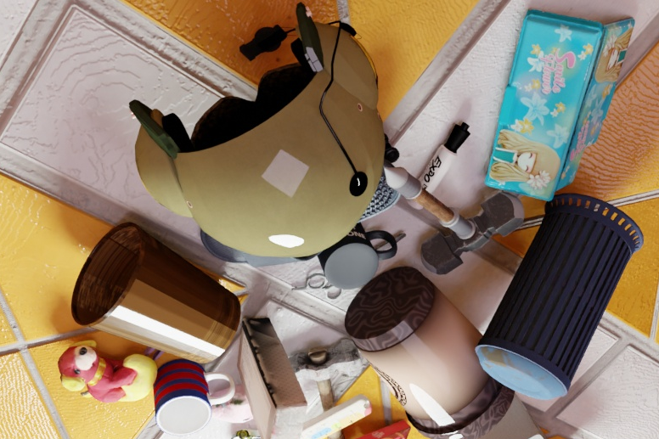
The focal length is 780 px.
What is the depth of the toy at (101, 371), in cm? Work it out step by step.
Edges: (58, 360), (152, 386)
True size across the view: about 13.1 cm
Size in pixels = sqrt((152 - 58)^2 + (386 - 360)^2) = 98 px
Depth = focal length * true size / size in pixels = 780 * 13.1 / 98 = 104.3 cm
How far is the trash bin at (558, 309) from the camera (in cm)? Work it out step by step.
Edges: (604, 201), (510, 389)
True size across the view: about 27.9 cm
Size in pixels = sqrt((604 - 510)^2 + (389 - 201)^2) = 210 px
Depth = focal length * true size / size in pixels = 780 * 27.9 / 210 = 103.6 cm
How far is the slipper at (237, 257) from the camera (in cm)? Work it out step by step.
Edges: (210, 253), (399, 195)
True size across the view: about 23.8 cm
Size in pixels = sqrt((399 - 210)^2 + (253 - 195)^2) = 198 px
Depth = focal length * true size / size in pixels = 780 * 23.8 / 198 = 93.8 cm
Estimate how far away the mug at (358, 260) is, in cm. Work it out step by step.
Edges: (327, 282), (390, 233)
True size across the view: about 10.4 cm
Size in pixels = sqrt((390 - 327)^2 + (282 - 233)^2) = 80 px
Depth = focal length * true size / size in pixels = 780 * 10.4 / 80 = 101.4 cm
